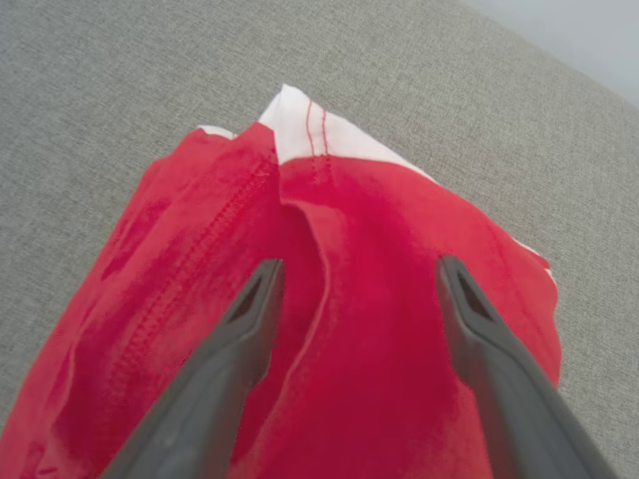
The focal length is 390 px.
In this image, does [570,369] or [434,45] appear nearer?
[570,369]

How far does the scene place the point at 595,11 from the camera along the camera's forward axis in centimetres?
33.9

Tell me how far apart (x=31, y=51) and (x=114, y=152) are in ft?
0.204

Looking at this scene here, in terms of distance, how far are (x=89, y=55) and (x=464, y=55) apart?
0.201 m

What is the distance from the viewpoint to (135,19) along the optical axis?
0.661 feet

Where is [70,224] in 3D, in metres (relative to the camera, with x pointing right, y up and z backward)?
(-0.098, 0.006, -0.167)

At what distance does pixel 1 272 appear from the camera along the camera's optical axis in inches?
6.28

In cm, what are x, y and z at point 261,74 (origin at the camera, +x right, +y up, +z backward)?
(-2.8, 8.2, -20.2)

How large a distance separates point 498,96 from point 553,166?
5.5 cm

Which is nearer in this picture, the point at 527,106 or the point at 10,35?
the point at 10,35

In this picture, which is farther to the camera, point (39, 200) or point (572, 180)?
point (572, 180)

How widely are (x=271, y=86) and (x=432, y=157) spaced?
8.9cm

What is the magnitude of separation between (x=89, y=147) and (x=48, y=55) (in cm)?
5.0

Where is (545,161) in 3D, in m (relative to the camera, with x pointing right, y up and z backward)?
(0.133, 0.047, -0.215)

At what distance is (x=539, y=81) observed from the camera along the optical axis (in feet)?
0.789

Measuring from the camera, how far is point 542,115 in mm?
229

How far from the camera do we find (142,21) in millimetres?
202

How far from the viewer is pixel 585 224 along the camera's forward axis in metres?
0.203

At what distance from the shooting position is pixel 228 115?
0.191m

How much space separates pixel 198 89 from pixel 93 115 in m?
0.046

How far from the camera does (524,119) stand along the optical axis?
225mm
